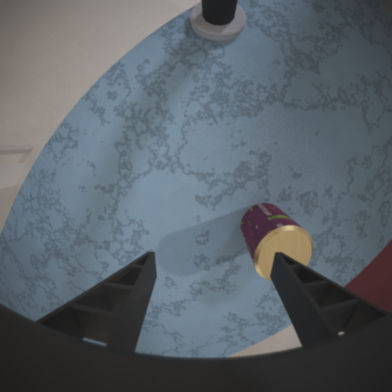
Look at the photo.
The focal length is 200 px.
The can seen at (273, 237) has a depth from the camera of 19.6 cm.
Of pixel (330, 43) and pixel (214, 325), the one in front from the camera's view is pixel (330, 43).
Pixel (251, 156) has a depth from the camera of 28.6 cm.
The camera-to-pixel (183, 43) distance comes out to 25.3 cm.
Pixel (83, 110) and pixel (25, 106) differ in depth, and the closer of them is pixel (83, 110).
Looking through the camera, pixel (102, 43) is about 103.4 cm away.
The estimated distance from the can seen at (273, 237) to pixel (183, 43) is 31.2 cm.
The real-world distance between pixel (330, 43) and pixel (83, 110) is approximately 46.6 cm.
